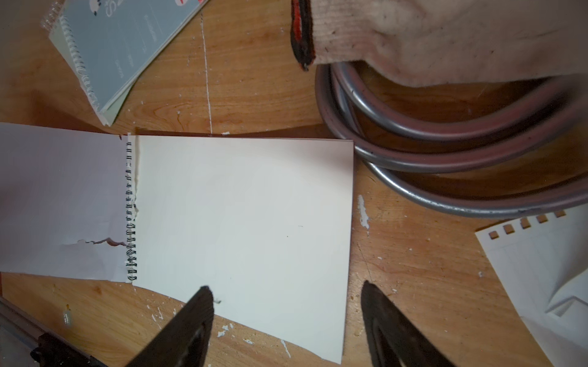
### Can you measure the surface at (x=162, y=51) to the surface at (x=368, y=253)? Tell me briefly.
Roughly 31.3 cm in a straight line.

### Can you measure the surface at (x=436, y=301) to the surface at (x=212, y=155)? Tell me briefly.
Roughly 24.4 cm in a straight line.

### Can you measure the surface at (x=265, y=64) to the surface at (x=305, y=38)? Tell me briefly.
Roughly 7.9 cm in a straight line.

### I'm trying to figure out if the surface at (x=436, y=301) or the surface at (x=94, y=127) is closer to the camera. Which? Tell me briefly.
Going with the surface at (x=436, y=301).

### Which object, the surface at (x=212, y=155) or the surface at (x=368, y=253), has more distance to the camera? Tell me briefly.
The farther one is the surface at (x=212, y=155).

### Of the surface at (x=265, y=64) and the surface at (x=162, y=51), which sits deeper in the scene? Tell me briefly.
My answer is the surface at (x=162, y=51).

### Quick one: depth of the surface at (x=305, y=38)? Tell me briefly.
13.6 cm, roughly.

